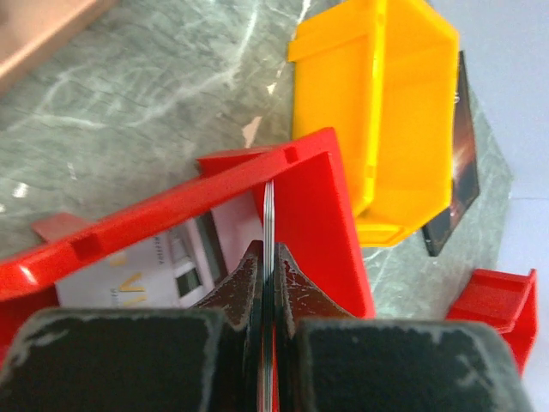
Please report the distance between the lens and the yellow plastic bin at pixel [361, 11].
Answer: Roughly 0.198 metres from the viewpoint.
